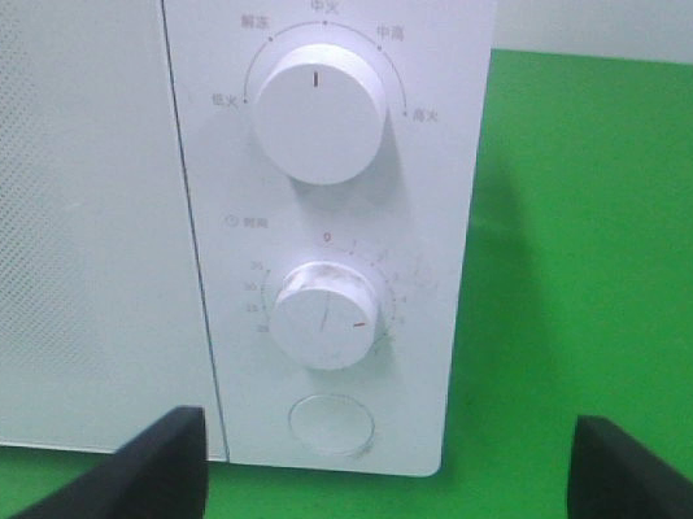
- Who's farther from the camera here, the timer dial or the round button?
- The round button.
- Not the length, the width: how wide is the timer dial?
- 3.5 centimetres.
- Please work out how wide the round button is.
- 3.5 centimetres.
